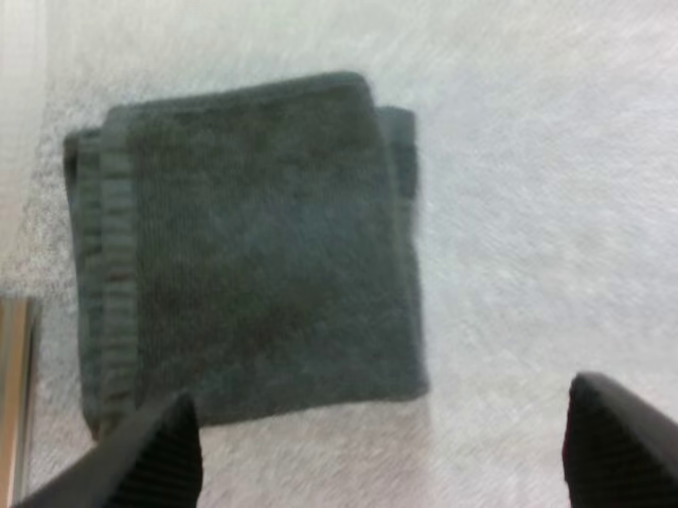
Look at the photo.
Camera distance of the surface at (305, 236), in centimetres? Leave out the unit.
29.3
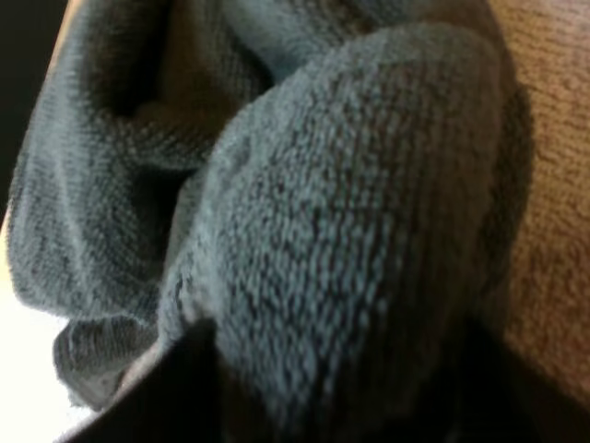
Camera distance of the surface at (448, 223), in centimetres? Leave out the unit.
10.2
